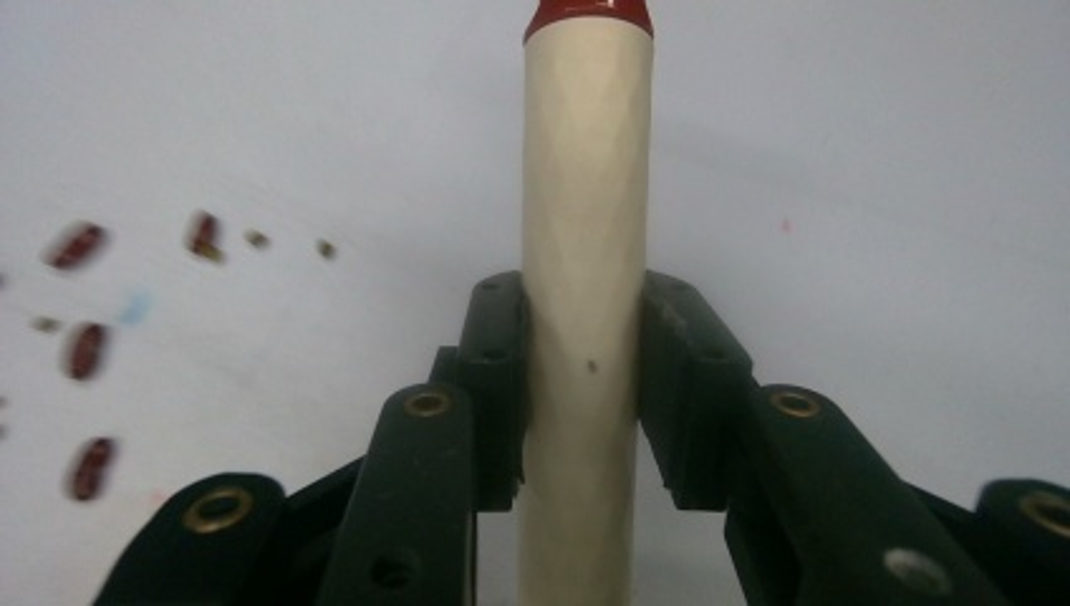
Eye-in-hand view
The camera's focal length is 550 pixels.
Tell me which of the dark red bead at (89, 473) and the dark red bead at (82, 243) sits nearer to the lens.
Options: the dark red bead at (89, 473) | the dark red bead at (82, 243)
the dark red bead at (89, 473)
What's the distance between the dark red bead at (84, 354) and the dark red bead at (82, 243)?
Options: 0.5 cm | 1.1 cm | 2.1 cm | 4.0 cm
4.0 cm
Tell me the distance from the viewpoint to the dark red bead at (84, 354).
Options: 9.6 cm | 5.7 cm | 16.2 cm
16.2 cm
